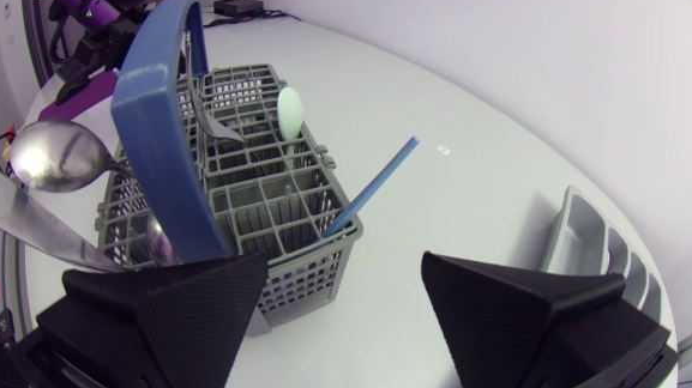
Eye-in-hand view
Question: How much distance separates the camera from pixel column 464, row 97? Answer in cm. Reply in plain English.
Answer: Pixel column 464, row 97 is at a depth of 52.8cm.

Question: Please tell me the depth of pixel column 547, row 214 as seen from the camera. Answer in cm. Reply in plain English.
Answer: From the lens, pixel column 547, row 214 is about 32.9cm away.

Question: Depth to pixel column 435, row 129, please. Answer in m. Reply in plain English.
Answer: The estimated depth of pixel column 435, row 129 from the camera is 0.423m.

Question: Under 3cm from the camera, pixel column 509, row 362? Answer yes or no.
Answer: no

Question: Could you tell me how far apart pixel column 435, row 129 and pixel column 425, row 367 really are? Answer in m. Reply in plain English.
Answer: The distance from pixel column 435, row 129 to pixel column 425, row 367 is 0.353m.

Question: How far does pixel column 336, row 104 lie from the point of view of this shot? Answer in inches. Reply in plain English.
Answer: From where the picture was taken, pixel column 336, row 104 is about 17.0in away.

